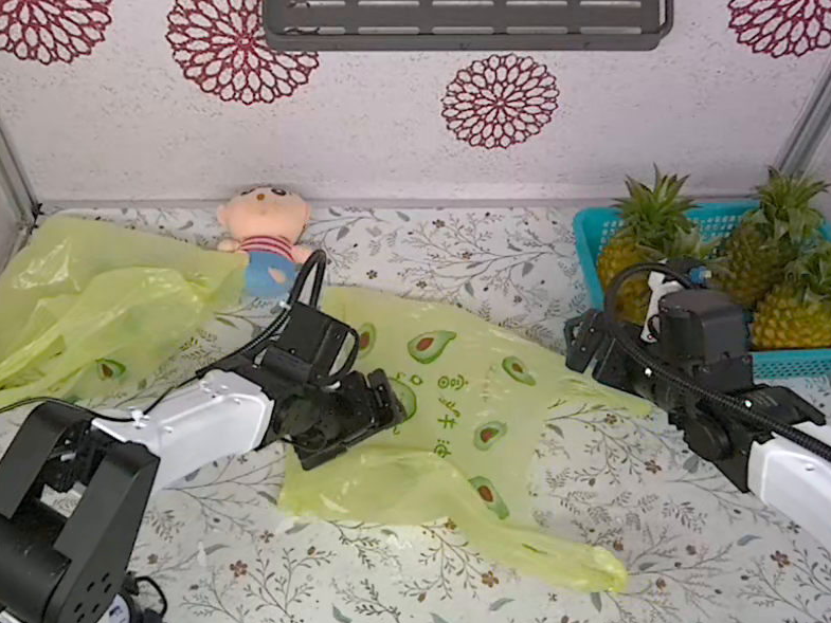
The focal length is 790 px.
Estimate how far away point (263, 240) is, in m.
1.101
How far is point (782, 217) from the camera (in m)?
0.979
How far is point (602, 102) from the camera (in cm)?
114.7
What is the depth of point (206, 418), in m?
0.599
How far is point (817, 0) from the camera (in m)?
1.024
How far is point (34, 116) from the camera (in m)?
1.145
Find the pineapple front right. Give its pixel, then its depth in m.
(810, 309), 0.952 m
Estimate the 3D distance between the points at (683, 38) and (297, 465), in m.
0.760
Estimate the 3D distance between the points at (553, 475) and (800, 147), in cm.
64.0
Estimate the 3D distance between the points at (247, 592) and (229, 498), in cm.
11.4
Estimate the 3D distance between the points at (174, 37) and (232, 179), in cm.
25.3
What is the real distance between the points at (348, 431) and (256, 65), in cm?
54.2
